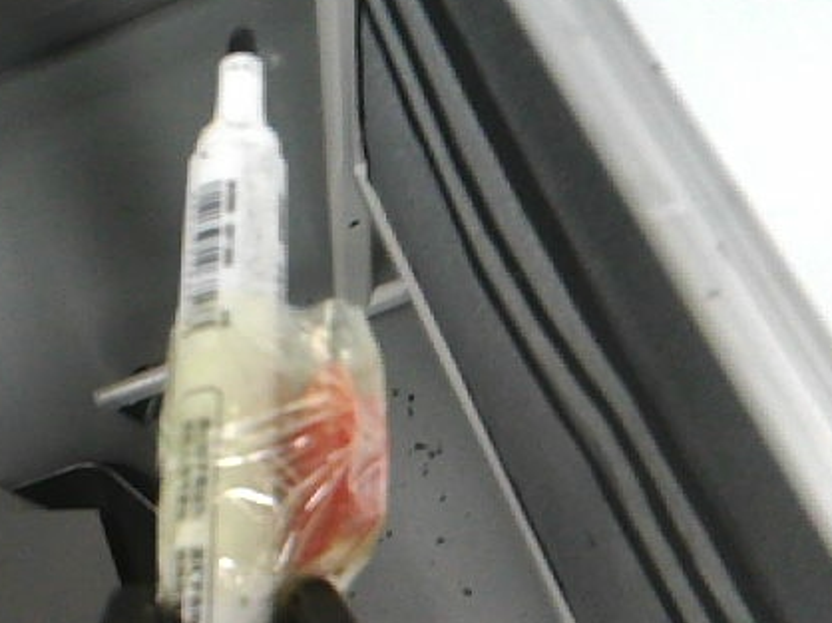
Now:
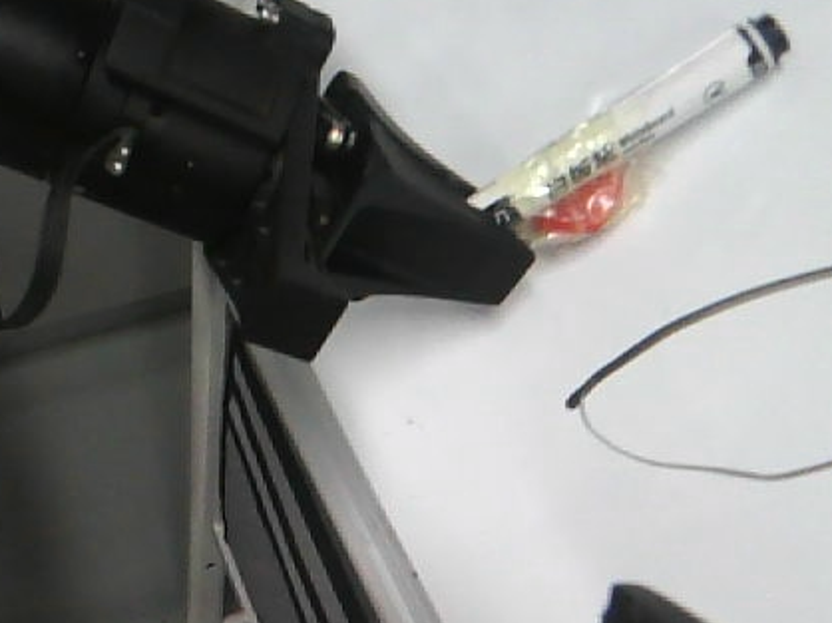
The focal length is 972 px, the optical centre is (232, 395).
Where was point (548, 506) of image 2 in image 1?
out of view
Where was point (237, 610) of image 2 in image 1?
[391, 277]
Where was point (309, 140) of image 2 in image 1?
out of view
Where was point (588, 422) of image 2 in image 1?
out of view
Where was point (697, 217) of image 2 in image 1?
out of view
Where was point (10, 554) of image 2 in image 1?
[143, 238]
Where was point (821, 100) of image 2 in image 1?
out of view
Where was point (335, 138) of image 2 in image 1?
out of view
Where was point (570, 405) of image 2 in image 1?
out of view
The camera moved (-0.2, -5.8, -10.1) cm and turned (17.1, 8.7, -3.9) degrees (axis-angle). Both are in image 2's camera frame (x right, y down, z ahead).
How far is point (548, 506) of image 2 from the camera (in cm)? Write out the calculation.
In image 1: out of view, so can't triangulate
Depth ≈ 29.6 cm
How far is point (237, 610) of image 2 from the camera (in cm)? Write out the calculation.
In image 1: (391, 277)
Lens distortion: small
Without the rotation = (391, 277) rotated by (-17.1, -8.7, 3.9) degrees = (240, 576)
Shift in y = 576 − 610 = -34 px
Pixels from centre = 576 − 395 = 181 px
Depth = (focal length × move down − pixels from centre × move ahead) / shift = (972 × (-5.8) − 181 × (-10.1)) / (-34) = (-5637.6 − (-1828.1)) / (-34) = -3809.5 / (-34) = 112.0 cm
